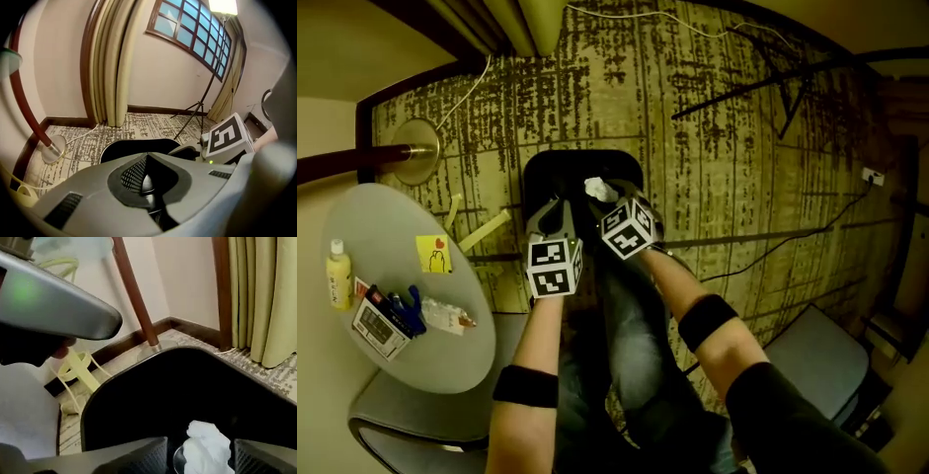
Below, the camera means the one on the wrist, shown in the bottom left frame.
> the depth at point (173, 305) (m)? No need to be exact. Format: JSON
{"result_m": 0.99}
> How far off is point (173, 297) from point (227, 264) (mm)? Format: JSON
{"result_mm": 507}
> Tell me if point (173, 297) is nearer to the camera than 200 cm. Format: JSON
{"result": true}
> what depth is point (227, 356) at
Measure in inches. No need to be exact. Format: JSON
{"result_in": 24}
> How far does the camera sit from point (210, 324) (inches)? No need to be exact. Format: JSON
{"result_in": 27}
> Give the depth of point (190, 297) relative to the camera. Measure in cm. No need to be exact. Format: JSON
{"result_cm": 75}
